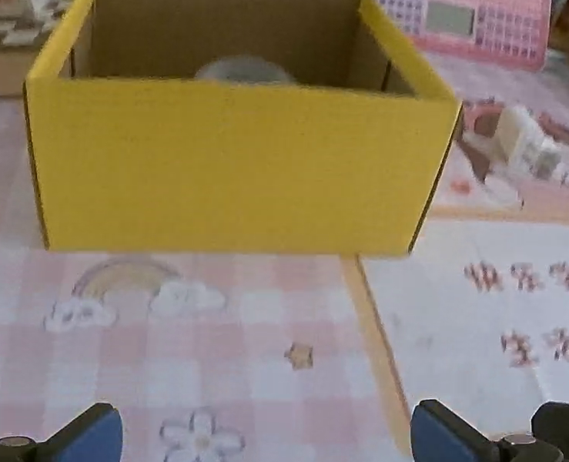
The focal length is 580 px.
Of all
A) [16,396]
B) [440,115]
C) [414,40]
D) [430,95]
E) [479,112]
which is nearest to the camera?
[16,396]

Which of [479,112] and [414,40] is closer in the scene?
[479,112]

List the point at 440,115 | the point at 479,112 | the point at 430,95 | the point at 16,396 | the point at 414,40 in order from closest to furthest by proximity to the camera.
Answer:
1. the point at 16,396
2. the point at 440,115
3. the point at 430,95
4. the point at 479,112
5. the point at 414,40

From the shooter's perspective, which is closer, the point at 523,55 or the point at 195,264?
the point at 195,264

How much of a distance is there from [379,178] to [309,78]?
211mm

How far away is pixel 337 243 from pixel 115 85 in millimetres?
173

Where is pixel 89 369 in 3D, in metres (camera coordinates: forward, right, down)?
(0.282, -0.102, 0.072)

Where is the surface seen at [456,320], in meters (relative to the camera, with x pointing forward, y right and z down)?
(0.350, 0.109, 0.056)

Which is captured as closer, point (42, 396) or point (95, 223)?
point (42, 396)

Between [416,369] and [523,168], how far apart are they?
0.959 feet

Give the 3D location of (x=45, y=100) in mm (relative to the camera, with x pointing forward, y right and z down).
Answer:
(274, -123, -69)

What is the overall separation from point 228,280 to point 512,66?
587mm

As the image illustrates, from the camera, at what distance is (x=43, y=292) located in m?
0.316

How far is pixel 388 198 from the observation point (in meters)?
0.351

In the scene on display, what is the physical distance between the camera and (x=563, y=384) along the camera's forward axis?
12.61 inches

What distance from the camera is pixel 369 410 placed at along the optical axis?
0.290m

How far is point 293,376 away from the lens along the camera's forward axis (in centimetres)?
29.9

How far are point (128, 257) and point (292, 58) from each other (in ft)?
0.828

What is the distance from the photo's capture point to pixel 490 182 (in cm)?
48.4

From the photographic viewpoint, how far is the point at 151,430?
0.856 feet

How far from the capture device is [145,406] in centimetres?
27.1

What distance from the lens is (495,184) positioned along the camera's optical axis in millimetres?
486

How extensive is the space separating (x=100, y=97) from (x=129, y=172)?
4.9 cm
